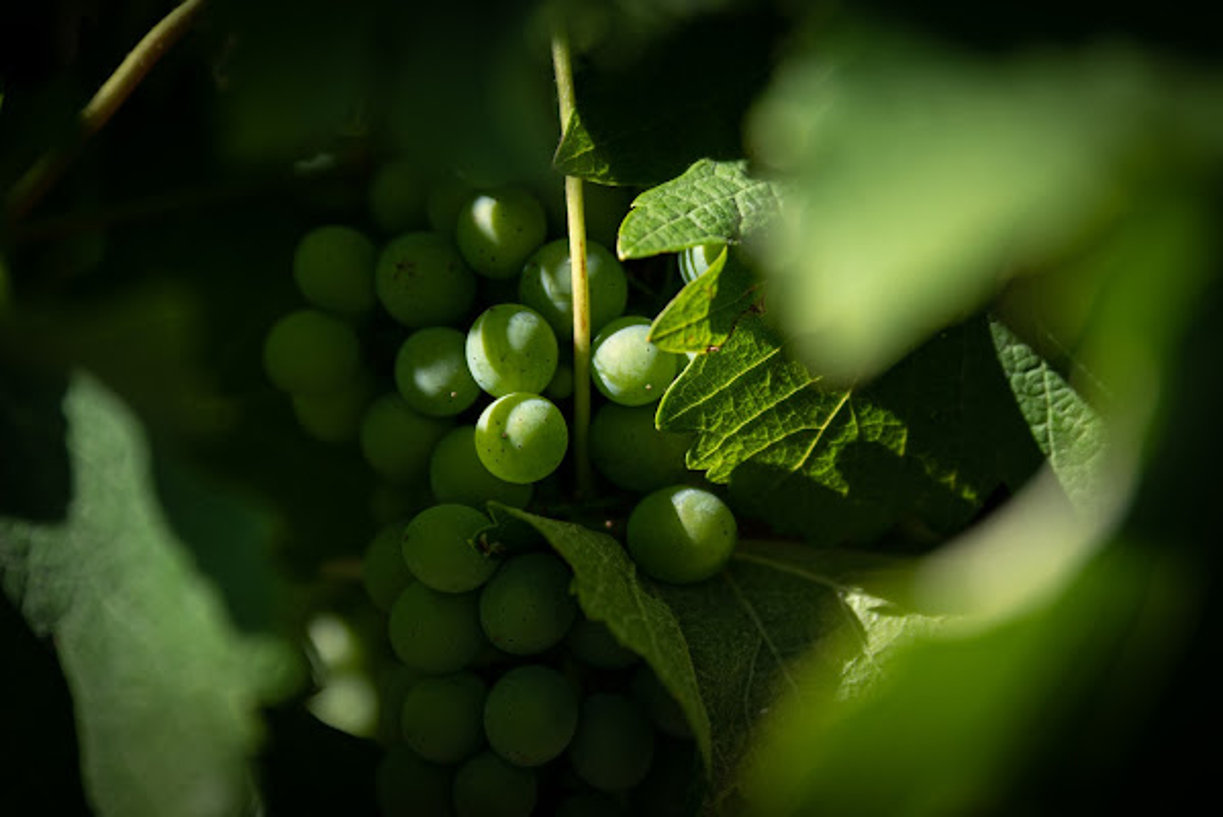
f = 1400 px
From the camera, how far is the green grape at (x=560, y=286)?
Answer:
around 18.5 cm
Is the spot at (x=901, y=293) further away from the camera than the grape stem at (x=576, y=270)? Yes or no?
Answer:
no
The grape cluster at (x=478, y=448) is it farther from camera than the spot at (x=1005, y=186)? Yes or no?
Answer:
yes
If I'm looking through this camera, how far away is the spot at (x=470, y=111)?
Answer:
around 15.4 cm
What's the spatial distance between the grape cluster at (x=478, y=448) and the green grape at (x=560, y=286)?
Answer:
around 2.4 cm
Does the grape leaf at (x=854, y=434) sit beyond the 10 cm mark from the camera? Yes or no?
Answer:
yes
